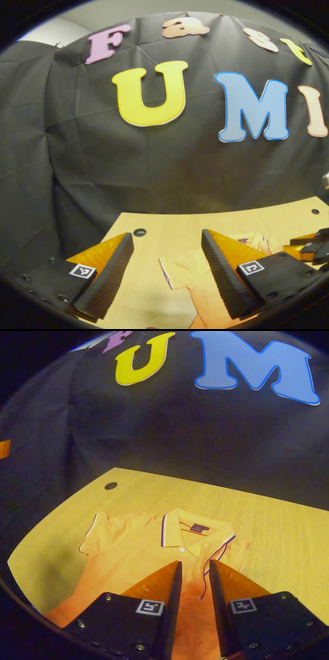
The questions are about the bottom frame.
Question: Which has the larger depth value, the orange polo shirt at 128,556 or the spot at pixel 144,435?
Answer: spot at pixel 144,435

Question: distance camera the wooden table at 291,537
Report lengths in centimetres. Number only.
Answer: 25.4

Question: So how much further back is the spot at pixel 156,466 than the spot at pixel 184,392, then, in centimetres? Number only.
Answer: 22.6

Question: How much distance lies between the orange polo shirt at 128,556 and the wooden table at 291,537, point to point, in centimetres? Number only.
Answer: 39.1

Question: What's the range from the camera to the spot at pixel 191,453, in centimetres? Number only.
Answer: 48.0

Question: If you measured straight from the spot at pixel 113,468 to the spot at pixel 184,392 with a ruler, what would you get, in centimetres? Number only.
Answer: 52.6

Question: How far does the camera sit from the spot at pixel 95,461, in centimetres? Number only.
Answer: 77.4

